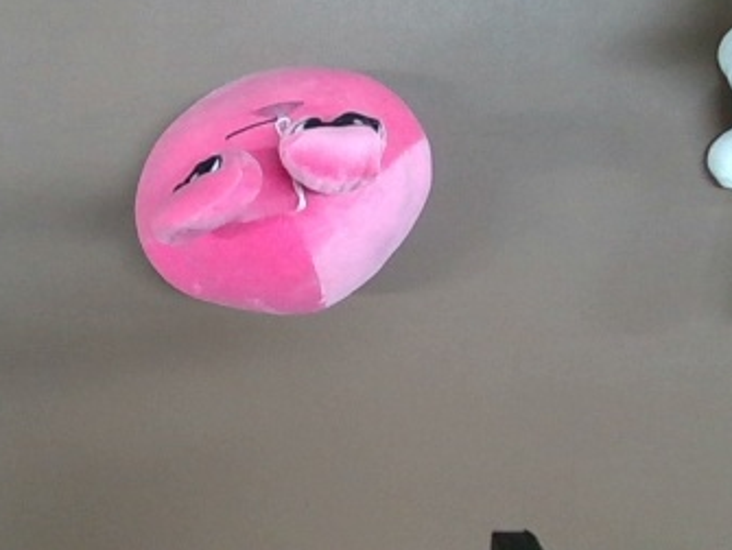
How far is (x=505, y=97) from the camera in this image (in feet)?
1.94

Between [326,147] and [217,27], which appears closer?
[326,147]

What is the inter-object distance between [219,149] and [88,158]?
18.5 centimetres

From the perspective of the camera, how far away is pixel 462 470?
660 mm

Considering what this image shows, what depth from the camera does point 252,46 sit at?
0.57m

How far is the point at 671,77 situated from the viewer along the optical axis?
0.59 m

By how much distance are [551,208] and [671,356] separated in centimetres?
14.6

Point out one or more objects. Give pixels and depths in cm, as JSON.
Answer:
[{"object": "pink toy", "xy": [285, 195], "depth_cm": 44.0}]

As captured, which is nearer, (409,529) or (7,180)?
(7,180)

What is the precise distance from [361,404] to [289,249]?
215mm

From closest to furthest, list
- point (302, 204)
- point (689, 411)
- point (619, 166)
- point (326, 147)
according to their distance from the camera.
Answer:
point (326, 147), point (302, 204), point (619, 166), point (689, 411)

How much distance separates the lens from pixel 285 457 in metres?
0.65

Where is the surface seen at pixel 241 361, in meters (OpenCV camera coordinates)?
(-0.094, 0.064, 0.631)

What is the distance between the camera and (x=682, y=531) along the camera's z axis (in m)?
0.68

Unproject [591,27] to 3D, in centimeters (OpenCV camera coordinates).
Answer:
(15.2, -16.9, 58.1)

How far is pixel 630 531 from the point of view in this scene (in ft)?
2.23

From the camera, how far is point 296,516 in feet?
2.18

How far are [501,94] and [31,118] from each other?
0.33 m
